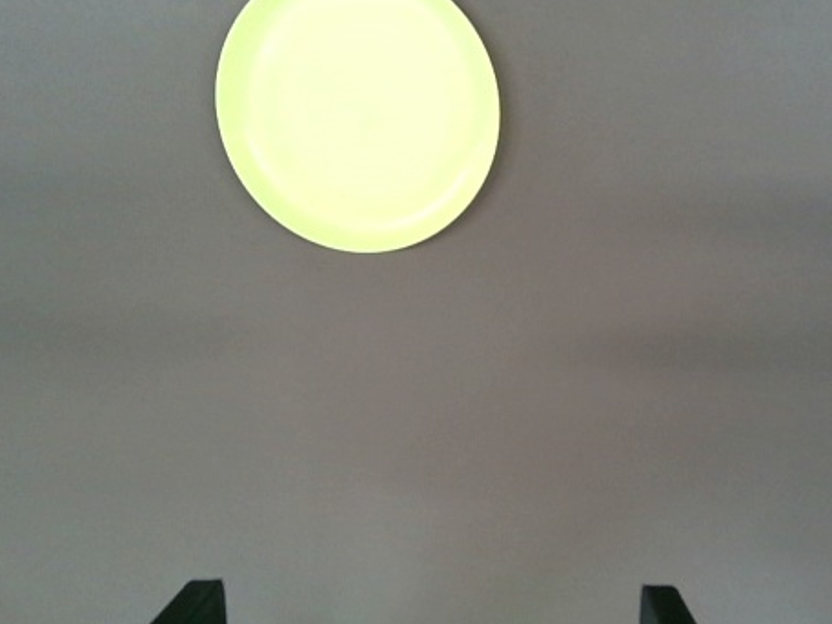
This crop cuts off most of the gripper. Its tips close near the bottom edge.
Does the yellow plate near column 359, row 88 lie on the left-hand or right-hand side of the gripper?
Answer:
left
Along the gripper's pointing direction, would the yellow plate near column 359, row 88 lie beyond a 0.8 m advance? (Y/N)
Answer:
N.
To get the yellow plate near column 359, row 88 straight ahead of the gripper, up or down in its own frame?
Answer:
Up.
